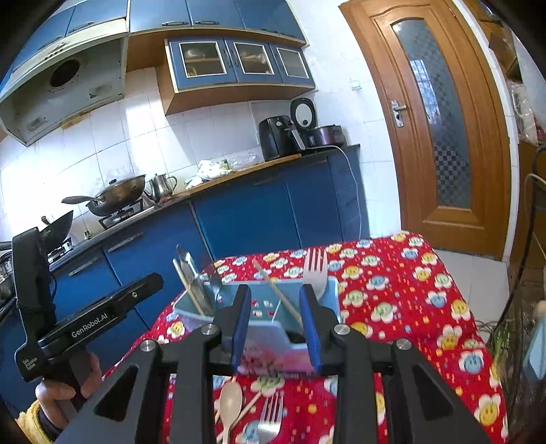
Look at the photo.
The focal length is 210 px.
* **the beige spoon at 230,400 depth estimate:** 0.184 m
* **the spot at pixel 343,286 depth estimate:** 0.342 m
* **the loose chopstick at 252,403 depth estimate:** 0.181 m
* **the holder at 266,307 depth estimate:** 0.253 m
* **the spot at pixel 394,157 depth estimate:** 1.171 m
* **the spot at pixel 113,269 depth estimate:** 0.582 m
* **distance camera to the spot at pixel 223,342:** 0.074 m
